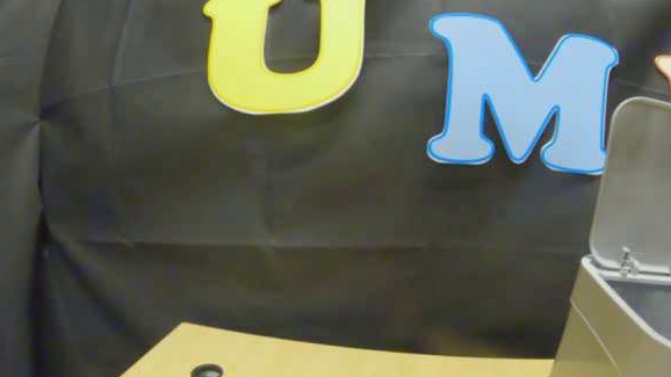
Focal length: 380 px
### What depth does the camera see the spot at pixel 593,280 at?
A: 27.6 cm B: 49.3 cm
A

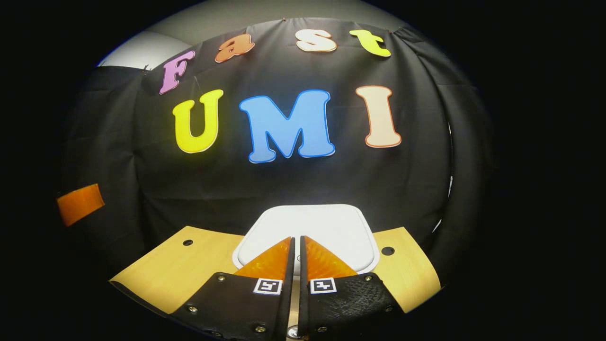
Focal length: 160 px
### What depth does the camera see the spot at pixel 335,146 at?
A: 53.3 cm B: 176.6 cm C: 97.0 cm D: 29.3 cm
A

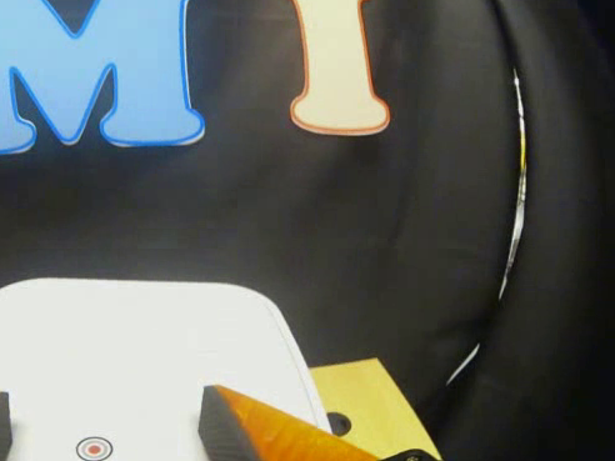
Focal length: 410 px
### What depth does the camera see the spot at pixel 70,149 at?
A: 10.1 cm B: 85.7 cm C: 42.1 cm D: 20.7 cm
C

